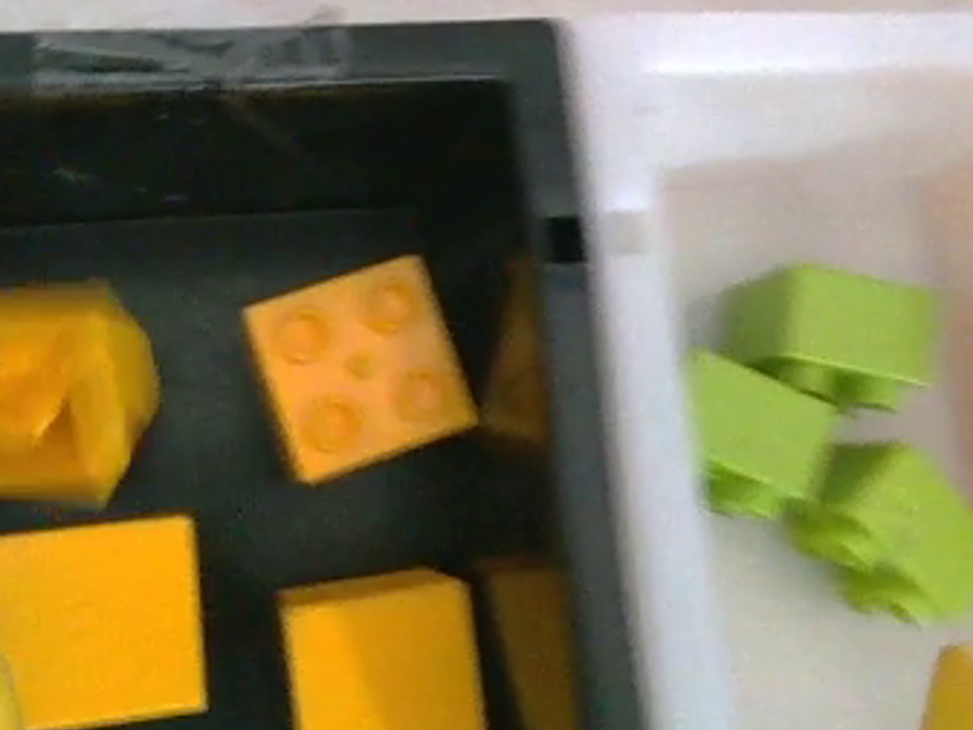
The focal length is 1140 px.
(1) With a barrier placed midway between the yellow-orange lego @ 351,349 and the green lego @ 841,334, which side of it in the image, right or left, would the arm reach to grab the green lego @ 841,334?
A) left
B) right
Solution: B
(2) If this photo were rotated 90 degrees clockwise, would the green lego @ 841,334 be above or below the yellow-orange lego @ 351,349?
A) below
B) above
Solution: A
